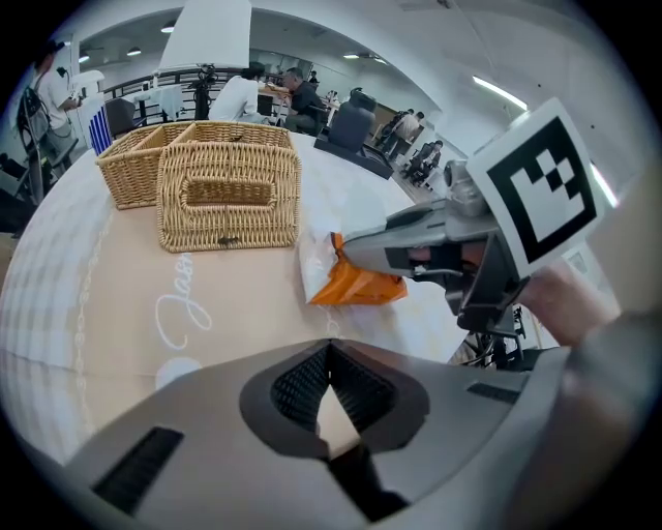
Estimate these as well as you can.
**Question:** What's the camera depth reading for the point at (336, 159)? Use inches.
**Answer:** ~17.9 in

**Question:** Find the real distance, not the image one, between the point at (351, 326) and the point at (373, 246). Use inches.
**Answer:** ~4.3 in

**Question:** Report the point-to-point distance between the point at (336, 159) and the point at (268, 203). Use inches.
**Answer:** ~15.6 in

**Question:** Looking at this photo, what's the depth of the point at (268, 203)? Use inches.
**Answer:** ~7.0 in

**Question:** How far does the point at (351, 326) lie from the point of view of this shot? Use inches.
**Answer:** ~7.1 in

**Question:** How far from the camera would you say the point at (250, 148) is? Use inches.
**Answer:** ~5.9 in

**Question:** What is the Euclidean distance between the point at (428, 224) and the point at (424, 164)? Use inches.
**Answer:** ~175.4 in

